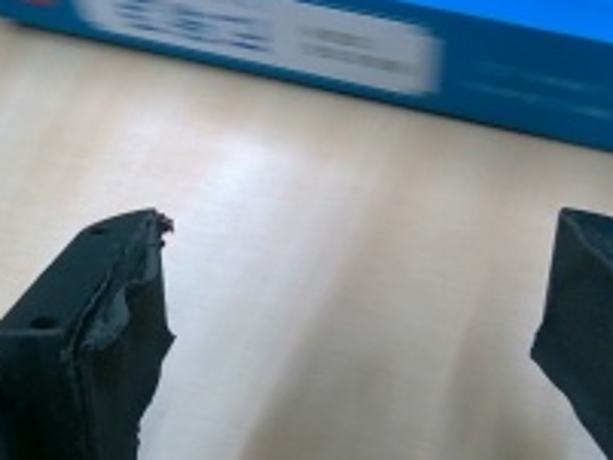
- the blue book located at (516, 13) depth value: 12.2 cm
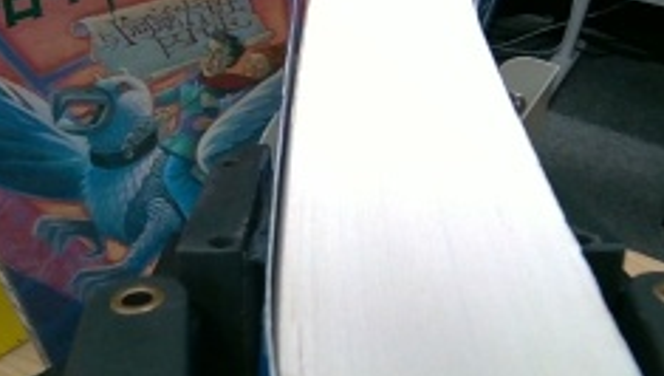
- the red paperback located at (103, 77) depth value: 23.9 cm
